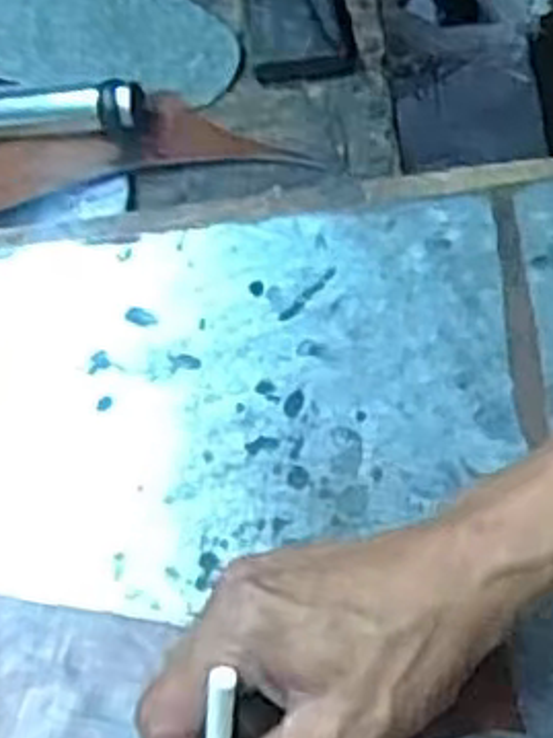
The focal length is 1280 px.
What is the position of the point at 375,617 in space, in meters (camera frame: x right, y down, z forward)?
(0.031, 0.077, 0.405)

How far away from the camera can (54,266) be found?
0.605 m

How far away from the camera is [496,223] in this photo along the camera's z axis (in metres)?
0.564

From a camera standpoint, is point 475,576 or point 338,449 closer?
point 475,576

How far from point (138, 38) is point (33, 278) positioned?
168 mm

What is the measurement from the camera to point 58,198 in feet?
2.111

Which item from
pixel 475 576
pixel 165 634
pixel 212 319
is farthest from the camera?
pixel 212 319

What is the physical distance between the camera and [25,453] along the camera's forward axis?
56.0 cm

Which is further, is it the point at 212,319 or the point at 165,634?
the point at 212,319

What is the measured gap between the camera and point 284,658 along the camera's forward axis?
40.6cm

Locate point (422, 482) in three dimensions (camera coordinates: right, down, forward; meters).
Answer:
(0.060, 0.046, 0.520)

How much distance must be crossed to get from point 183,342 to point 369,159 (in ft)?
0.491

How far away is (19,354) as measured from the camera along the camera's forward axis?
58.3 centimetres

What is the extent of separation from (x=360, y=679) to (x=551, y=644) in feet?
0.349

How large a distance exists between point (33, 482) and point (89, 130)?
203mm

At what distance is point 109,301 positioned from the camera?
59.0 centimetres

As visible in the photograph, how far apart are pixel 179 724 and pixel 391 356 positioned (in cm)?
19.0

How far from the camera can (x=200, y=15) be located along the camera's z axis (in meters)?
0.705

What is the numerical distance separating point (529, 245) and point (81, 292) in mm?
205

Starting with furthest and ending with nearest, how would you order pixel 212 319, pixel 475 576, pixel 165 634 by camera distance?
pixel 212 319, pixel 165 634, pixel 475 576

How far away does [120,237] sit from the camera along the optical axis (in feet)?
2.006

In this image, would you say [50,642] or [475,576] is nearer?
[475,576]

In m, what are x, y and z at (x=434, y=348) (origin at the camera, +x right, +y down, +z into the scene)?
(0.068, -0.009, 0.546)
